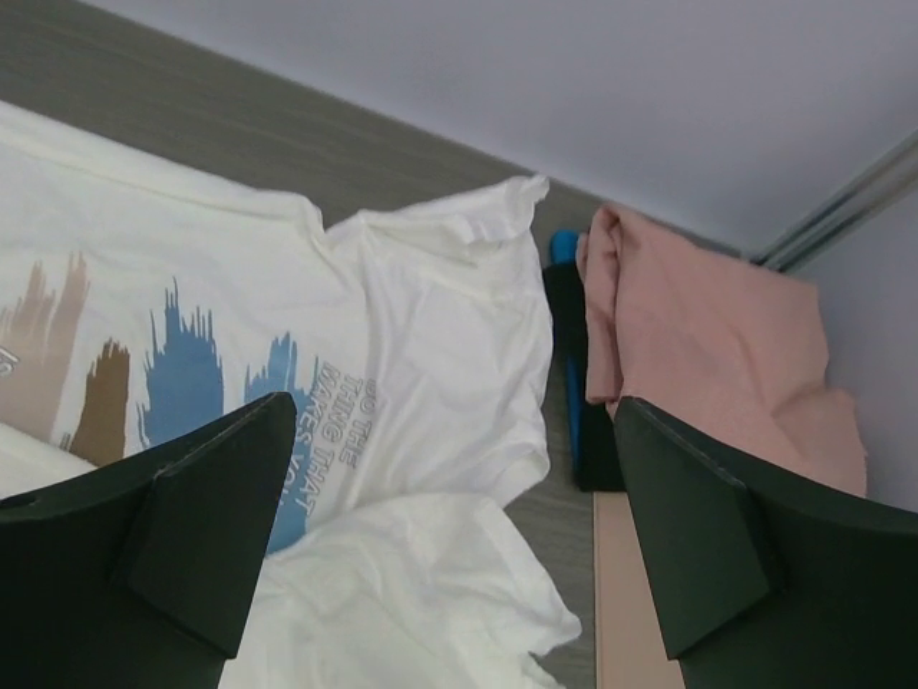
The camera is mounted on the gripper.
right of the claw: the white cloth seen at column 174, row 293? Format: JSON
Answer:
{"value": false}
How far must I translate sideways so my jaws align with the black garment seen at column 597, row 472? (Unit: centimeters) Format: JSON Positive means right.
Answer:
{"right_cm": 9.7}
What distance along the pointing axis separates the jaws from the black garment seen at column 597, row 472? (Unit: centimeters) Format: JSON
Answer:
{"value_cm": 10.1}
